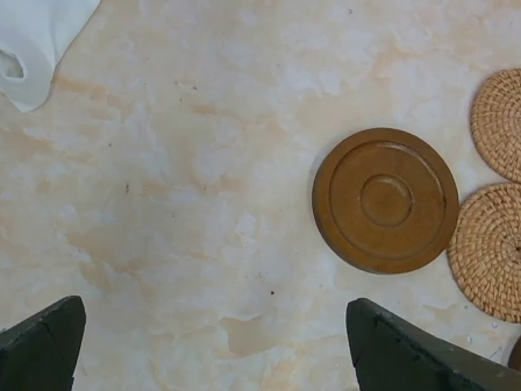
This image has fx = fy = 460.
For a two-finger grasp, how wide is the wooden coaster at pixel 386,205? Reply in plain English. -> From the image, the width of the wooden coaster at pixel 386,205 is estimated at 11 centimetres.
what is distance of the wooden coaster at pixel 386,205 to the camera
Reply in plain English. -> The camera is separated from the wooden coaster at pixel 386,205 by 34 centimetres.
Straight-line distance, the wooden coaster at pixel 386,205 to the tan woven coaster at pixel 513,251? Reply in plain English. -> The 3D distance between the wooden coaster at pixel 386,205 and the tan woven coaster at pixel 513,251 comes to 11 centimetres.
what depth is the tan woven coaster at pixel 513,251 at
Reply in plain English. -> The depth of the tan woven coaster at pixel 513,251 is 34 centimetres.
